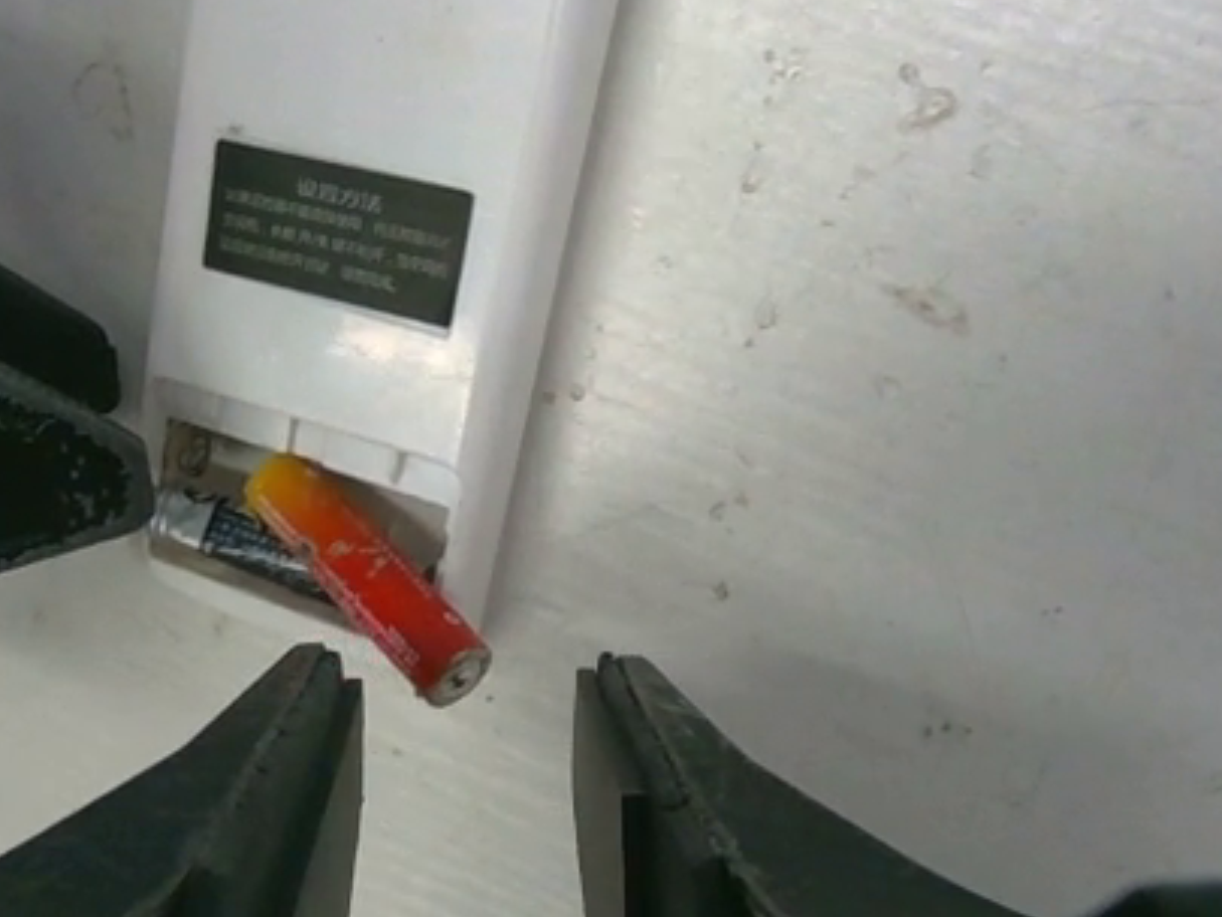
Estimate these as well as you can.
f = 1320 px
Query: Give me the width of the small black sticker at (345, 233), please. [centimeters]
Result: Close to 1.6 centimeters.
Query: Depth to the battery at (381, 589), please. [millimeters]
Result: It's roughly 169 millimeters from the lens.
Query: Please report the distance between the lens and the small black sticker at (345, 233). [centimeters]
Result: Maybe 16.6 centimeters.
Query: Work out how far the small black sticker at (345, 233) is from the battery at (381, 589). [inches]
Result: My estimate is 1.8 inches.
